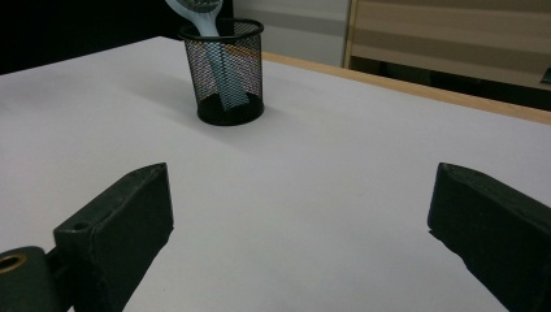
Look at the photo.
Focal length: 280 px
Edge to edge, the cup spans 7.7 cm.
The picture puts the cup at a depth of 28.6 cm.
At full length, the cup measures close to 12.5 cm.
